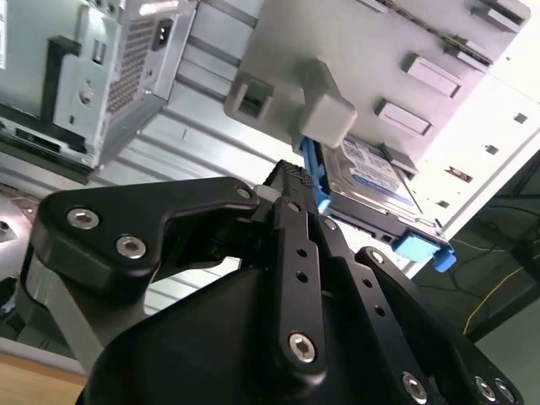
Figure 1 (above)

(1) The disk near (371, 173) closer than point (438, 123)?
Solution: Yes
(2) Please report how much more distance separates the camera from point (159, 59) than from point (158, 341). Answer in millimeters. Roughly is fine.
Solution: Around 241mm
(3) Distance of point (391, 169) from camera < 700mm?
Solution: Yes
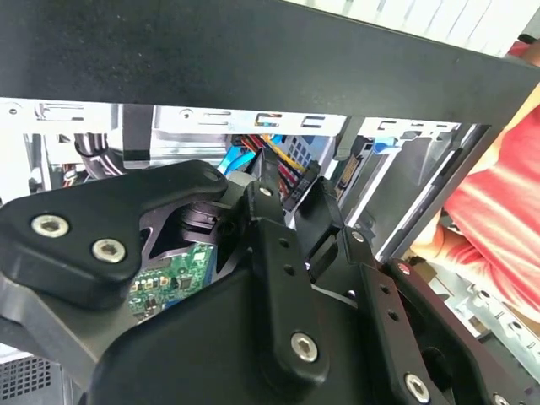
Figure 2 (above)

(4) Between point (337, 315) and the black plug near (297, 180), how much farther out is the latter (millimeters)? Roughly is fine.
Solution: Around 65mm
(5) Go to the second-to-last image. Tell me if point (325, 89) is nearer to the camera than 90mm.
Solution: No
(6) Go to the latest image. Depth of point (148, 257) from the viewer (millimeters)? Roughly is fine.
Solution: Around 104mm
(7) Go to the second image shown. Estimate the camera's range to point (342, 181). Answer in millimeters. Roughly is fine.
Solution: Around 215mm
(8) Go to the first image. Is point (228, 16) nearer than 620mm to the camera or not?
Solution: Yes
